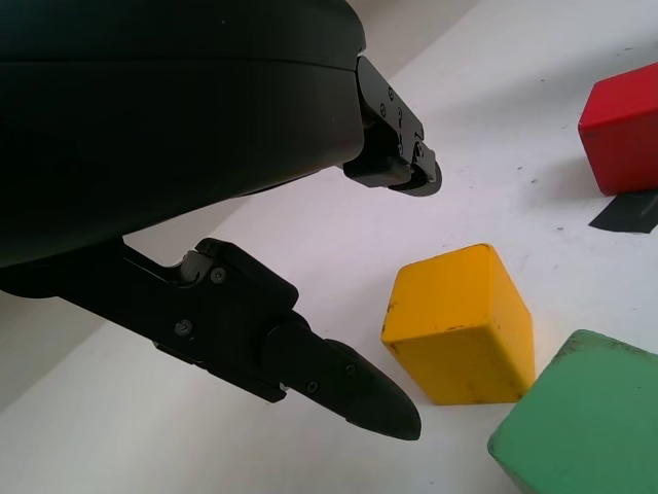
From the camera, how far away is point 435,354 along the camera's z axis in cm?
15.8

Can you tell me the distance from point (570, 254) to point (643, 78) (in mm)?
91

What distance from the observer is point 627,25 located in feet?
1.067

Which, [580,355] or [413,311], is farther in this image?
[413,311]

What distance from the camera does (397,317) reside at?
0.554 ft

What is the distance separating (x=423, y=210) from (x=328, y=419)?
0.163m

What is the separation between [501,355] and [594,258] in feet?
0.290

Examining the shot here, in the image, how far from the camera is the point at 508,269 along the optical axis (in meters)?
0.221

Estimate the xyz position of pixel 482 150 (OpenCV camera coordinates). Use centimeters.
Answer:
(12.1, -7.3, 31.4)

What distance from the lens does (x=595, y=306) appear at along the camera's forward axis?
0.179m

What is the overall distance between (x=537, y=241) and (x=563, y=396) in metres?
0.128

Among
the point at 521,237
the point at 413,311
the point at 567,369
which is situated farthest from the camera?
the point at 521,237

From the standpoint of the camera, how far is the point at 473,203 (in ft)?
0.905

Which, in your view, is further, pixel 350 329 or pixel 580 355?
pixel 350 329

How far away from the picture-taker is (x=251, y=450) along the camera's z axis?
0.799 feet

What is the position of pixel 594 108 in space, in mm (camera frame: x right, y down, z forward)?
(135, -68, 201)

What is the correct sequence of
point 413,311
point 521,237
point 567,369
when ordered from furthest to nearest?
1. point 521,237
2. point 413,311
3. point 567,369

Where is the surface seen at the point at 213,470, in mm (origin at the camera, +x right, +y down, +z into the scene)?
(-71, 141, 250)

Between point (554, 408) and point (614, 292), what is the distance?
0.094 meters

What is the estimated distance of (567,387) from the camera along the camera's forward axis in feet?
0.378

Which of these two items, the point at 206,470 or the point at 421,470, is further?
the point at 206,470

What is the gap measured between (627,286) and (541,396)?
0.095 m

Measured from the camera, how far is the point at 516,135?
30.4cm
